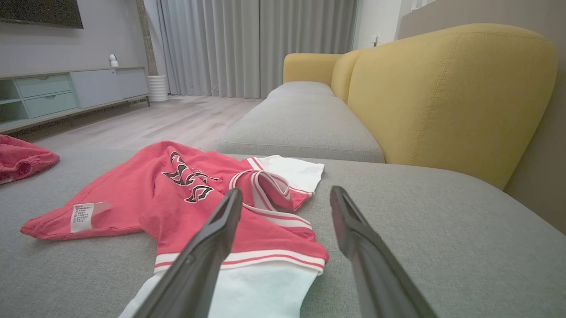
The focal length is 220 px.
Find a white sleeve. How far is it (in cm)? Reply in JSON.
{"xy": [301, 171], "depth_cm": 39.3}
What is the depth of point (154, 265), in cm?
22.0
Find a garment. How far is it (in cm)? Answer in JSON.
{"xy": [158, 194], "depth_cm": 26.4}
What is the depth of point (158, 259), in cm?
21.4
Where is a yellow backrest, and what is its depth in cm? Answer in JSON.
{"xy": [451, 86], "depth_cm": 50.6}
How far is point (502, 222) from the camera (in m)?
0.301
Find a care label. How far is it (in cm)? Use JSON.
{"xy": [85, 210], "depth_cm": 25.2}
